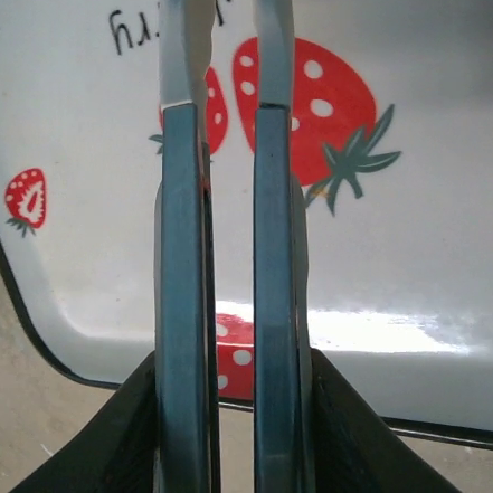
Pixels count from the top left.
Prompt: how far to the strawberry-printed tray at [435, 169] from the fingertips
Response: approx 8.6 cm

